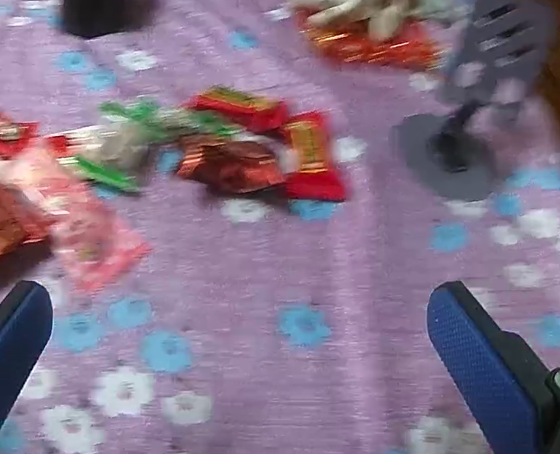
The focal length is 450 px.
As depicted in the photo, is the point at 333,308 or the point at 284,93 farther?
the point at 284,93

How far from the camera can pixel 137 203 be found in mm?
231

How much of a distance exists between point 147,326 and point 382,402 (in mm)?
113

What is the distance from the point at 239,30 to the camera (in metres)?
0.316

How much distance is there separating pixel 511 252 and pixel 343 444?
16.1cm

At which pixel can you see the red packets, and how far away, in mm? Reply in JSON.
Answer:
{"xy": [244, 162], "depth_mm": 228}

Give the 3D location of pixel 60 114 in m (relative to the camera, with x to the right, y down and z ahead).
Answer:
(-0.141, -0.069, 0.255)

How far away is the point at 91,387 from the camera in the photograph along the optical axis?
0.569 ft

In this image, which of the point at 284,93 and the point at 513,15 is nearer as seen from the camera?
the point at 513,15

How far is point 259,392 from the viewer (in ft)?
0.618

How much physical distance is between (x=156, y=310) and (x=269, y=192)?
0.093 metres

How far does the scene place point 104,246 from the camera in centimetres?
20.8

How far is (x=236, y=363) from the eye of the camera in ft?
0.637

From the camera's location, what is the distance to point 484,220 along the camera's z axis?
270mm

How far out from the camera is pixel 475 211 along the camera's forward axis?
27.3cm

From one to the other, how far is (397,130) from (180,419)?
233mm

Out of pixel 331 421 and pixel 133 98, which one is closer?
pixel 331 421

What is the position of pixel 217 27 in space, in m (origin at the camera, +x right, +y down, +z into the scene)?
(-0.046, -0.149, 0.309)
